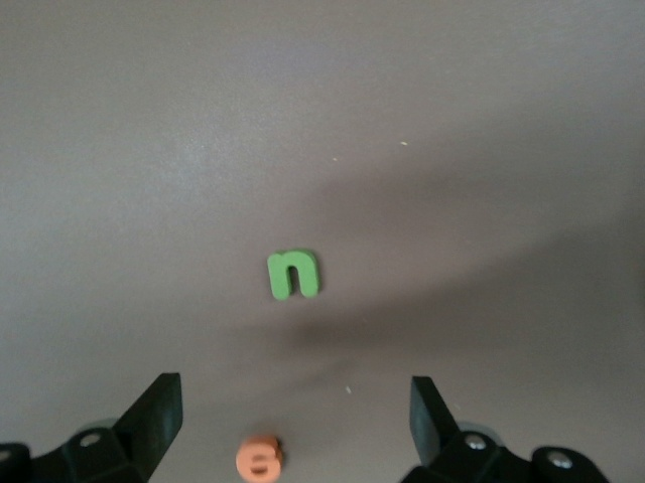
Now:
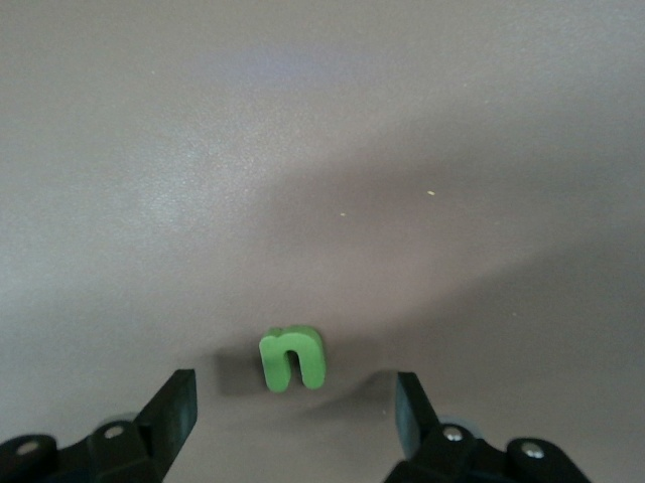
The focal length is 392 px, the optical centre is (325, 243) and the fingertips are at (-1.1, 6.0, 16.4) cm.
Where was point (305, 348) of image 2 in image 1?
[303, 264]
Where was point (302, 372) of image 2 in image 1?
[300, 283]
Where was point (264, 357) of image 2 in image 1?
[271, 271]
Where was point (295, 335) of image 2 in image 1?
[296, 253]
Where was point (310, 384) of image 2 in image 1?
[306, 293]
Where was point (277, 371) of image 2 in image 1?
[281, 283]
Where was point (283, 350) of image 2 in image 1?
[286, 265]
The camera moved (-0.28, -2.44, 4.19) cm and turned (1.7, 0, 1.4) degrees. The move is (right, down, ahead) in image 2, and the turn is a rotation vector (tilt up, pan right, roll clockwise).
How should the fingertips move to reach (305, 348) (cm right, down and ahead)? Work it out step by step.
In image 1: (303, 264)
Lens distortion: small
Without the rotation = (303, 264) rotated by (-1.7, 0, -1.4) degrees = (304, 276)
Parallax in y = 276 - 348 = -72 px
Pixels from centre = 276 - 243 = 33 px
Depth = (focal length * move down - pixels from centre * move ahead) / parallax = (392 * (-2.44) - 33 * 4.19) / (-72) = (-956.48 - 138.27) / (-72) = -1094.75 / (-72) = 15.2 cm
Right of the camera = (x - centre x) * depth / focal length = (305 - 325) * 15.2 / 392 = -0.8 cm
Down from the camera = (y - centre y) * depth / focal length = (348 - 243) * 15.2 / 392 = 4.1 cm
From the fingertips = (right, down, depth) - fingertips = (-0.8, 4.1, 15.2) - (-1.1, 6.0, 16.4) = (0.3, -1.9, -1.2) cm
Between the fingers? no
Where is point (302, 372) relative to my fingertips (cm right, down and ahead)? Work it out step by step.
In image 1: (300, 283)
Lens distortion: small
Without the rotation = (300, 283) rotated by (-1.7, 0, -1.4) degrees = (301, 295)
Parallax in y = 295 - 372 = -77 px
Pixels from centre = 295 - 243 = 52 px
Depth = (focal length * move down - pixels from centre * move ahead) / parallax = (392 * (-2.44) - 52 * 4.19) / (-77) = (-956.48 - 217.88) / (-77) = -1174.36 / (-77) = 15.3 cm
Right of the camera = (x - centre x) * depth / focal length = (302 - 325) * 15.3 / 392 = -0.9 cm
Down from the camera = (y - centre y) * depth / focal length = (372 - 243) * 15.3 / 392 = 5.0 cm
From the fingertips = (right, down, depth) - fingertips = (-0.9, 5.0, 15.3) - (-1.1, 6.0, 16.4) = (0.2, -1.0, -1.1) cm
Between the fingers? maybe
